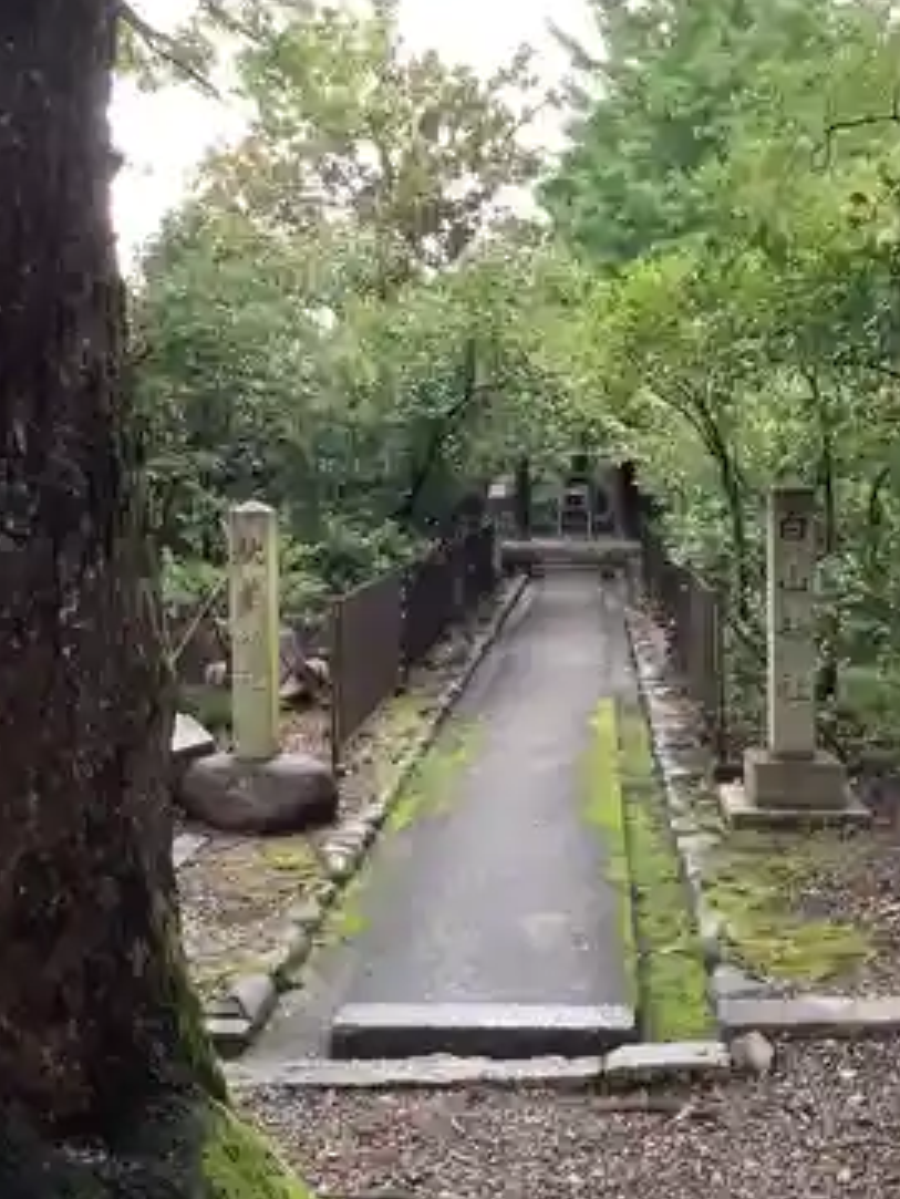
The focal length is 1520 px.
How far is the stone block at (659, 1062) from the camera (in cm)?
397.4
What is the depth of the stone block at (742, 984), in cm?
466.4
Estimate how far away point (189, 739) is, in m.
7.773
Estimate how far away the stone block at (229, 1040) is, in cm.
456.6
